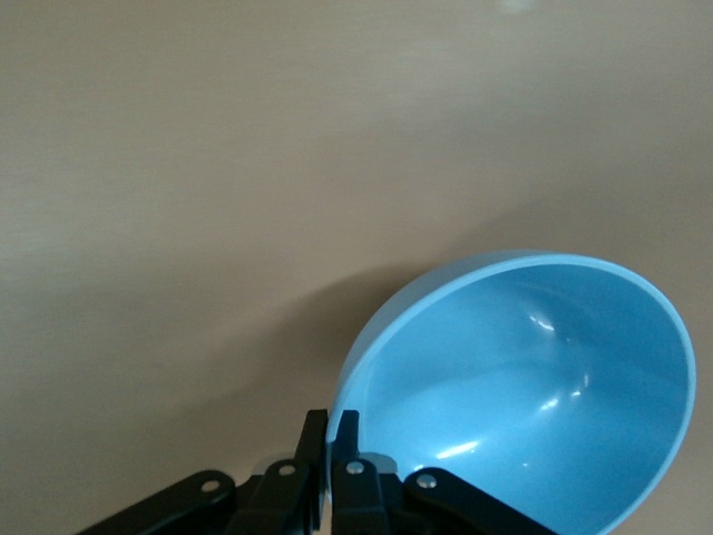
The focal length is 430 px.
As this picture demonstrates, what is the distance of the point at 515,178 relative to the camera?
0.719ft

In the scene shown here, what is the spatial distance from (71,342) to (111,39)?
13.1 cm

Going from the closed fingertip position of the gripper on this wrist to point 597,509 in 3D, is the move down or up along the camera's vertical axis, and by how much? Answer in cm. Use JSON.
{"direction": "down", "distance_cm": 3.4}

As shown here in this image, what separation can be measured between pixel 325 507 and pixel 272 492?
112mm

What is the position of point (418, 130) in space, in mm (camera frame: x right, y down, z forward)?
(28, -67, 205)

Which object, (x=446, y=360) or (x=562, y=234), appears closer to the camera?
(x=446, y=360)

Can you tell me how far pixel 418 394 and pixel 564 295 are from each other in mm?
75

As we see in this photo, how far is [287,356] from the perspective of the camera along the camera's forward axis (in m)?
0.212

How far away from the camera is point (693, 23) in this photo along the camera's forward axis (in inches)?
8.68

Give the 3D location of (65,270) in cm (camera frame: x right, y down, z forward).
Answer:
(-12.9, -0.1, 18.7)

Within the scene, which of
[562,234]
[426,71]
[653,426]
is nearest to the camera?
[653,426]

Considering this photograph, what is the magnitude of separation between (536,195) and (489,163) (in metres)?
0.032

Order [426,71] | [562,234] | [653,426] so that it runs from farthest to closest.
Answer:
[562,234] > [426,71] > [653,426]

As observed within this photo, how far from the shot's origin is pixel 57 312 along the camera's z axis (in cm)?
19.0

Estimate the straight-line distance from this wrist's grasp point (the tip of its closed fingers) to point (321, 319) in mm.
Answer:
63

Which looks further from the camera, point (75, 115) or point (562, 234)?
point (562, 234)

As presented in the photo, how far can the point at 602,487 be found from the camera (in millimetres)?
176

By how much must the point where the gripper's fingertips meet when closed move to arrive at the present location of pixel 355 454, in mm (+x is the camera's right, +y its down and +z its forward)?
(9, -6, -32)

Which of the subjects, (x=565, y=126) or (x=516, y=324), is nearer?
(x=516, y=324)

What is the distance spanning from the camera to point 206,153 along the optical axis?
18.8 cm

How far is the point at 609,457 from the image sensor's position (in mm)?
179

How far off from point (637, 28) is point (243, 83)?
0.197 meters

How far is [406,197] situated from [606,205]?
11.3 centimetres

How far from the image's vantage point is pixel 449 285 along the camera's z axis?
0.434 ft

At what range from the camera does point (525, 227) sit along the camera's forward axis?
0.226 metres

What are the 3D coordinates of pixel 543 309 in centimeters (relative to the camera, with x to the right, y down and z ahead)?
(8.0, 1.6, 18.8)

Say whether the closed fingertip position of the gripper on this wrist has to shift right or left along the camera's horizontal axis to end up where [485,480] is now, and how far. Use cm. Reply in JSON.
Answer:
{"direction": "right", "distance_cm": 6.7}
